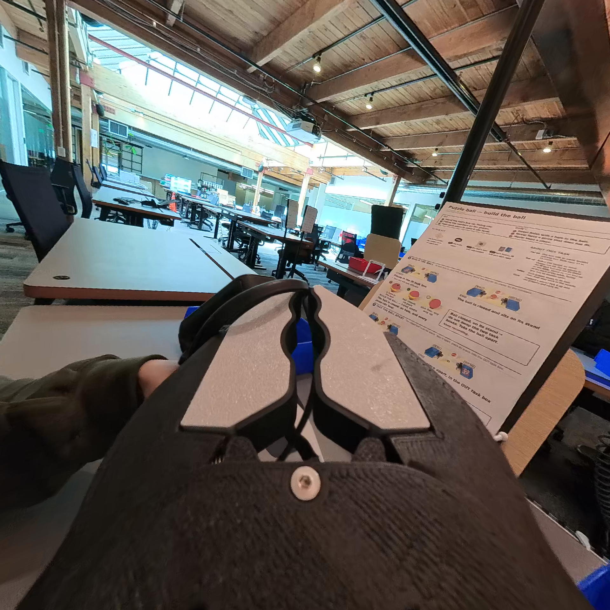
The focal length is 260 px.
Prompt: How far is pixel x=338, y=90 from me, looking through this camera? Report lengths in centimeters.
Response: Along the camera's viewing axis, pixel x=338, y=90 is 435.2 cm out.

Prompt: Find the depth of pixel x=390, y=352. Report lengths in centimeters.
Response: The depth of pixel x=390, y=352 is 8.6 cm.

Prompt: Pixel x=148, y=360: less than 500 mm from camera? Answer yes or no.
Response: yes

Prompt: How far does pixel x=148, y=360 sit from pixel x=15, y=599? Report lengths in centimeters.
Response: A straight line from pixel x=15, y=599 to pixel x=148, y=360 would be 21.6 cm long.

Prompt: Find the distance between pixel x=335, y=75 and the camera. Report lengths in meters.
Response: Pixel x=335, y=75 lies at roughly 4.397 m from the camera.

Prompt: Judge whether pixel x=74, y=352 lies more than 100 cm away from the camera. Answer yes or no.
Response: no

